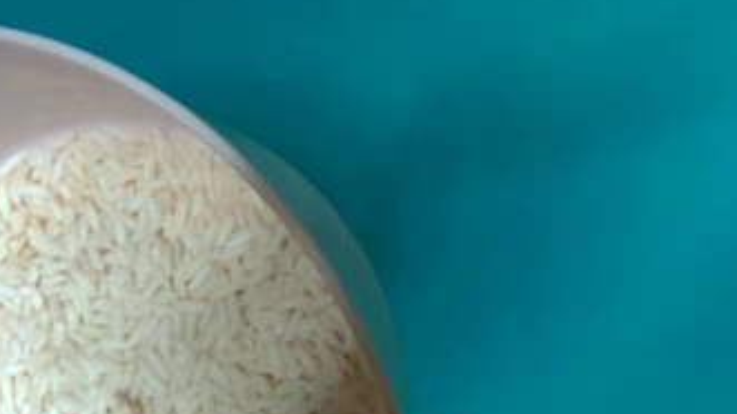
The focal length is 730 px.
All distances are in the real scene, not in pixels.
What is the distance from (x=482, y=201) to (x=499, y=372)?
4.4 centimetres

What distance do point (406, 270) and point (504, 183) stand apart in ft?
0.110

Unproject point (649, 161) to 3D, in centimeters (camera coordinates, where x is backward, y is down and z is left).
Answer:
(-17.5, -1.1, -6.9)

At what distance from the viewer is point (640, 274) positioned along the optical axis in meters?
0.177

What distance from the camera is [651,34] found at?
173 millimetres

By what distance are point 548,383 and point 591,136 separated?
0.209ft

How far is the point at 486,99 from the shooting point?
18.0 cm

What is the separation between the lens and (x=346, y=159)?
187 millimetres

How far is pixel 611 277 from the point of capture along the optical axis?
7.02 inches

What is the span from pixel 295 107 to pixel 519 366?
88 mm

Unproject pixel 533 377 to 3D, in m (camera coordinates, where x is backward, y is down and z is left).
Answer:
(-0.183, 0.044, -0.042)

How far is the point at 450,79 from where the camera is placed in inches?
7.13

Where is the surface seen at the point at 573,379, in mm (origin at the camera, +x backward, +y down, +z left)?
(-182, 44, -52)

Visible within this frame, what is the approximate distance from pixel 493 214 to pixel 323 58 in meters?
0.058

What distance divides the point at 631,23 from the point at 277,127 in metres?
0.092

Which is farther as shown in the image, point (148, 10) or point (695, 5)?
point (148, 10)

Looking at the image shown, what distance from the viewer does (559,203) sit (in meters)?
0.179

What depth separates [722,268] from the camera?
0.174 m

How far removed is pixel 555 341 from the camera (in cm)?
18.2
